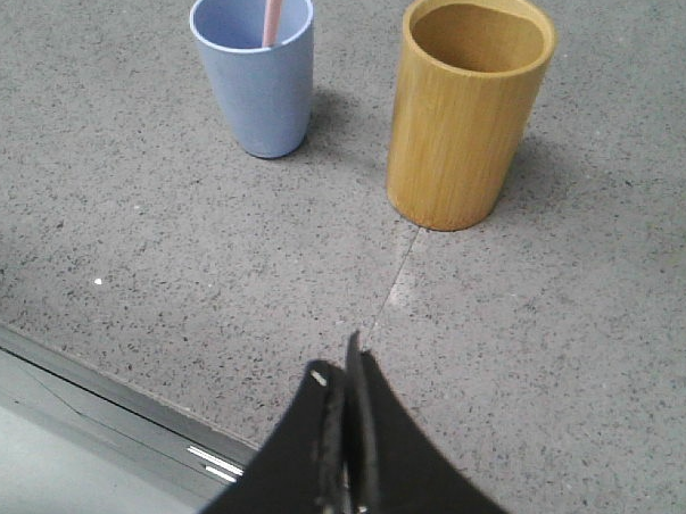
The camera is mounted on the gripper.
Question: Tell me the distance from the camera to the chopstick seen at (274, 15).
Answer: ~314 mm

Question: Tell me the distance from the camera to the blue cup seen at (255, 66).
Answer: ~338 mm

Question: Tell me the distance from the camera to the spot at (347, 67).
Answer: ~488 mm

